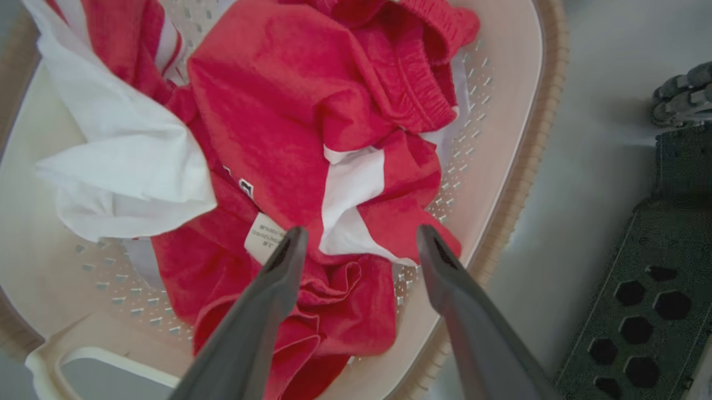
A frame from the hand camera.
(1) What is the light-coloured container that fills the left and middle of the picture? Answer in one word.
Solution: Basket
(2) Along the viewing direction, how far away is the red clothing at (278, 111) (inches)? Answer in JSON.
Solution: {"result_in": 5.9}
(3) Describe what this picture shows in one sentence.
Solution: Two dark gripper fingers hover over red and white clothes in a pale plastic basket with small holes, with dark equipment at the right edge.
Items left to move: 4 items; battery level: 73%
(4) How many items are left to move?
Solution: There are 4 items left to move.
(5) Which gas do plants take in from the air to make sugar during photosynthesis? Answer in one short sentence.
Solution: Plants take in carbon dioxide.
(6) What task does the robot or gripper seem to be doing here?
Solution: It seems to be handling laundry, with the gripper reaching toward the clothes.
